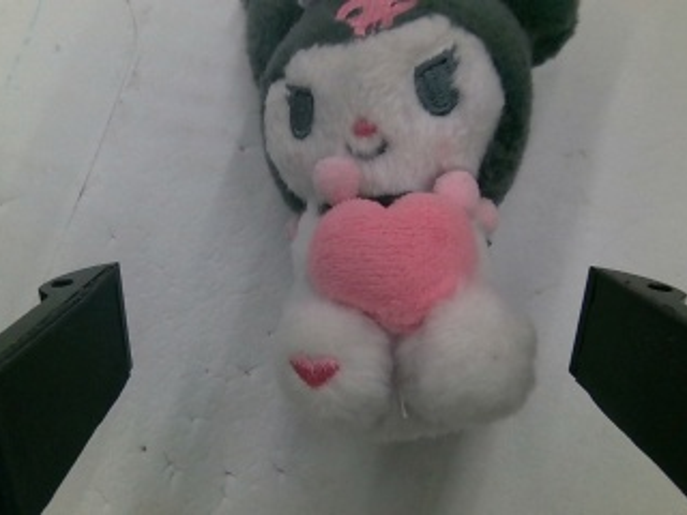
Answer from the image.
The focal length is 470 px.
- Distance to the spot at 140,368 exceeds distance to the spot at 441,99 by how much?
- 0.041m
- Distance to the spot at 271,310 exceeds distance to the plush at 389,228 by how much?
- 0.055m
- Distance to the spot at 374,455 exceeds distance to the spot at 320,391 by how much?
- 0.052m
